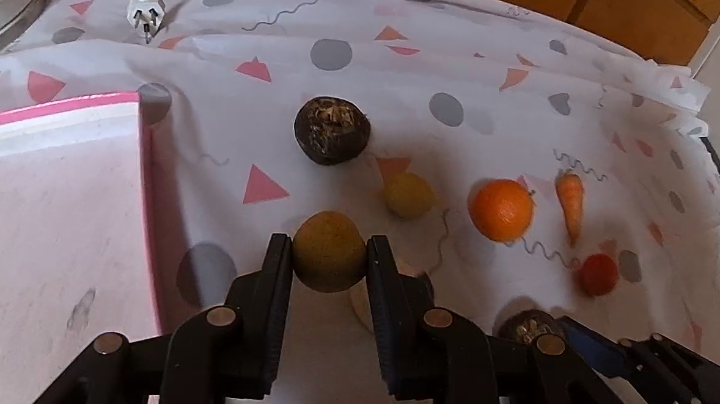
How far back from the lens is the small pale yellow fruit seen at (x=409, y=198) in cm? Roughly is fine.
20 cm
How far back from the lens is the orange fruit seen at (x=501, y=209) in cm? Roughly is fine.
19 cm
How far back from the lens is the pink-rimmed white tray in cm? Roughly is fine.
14 cm
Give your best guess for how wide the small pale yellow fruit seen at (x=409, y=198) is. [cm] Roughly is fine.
3 cm
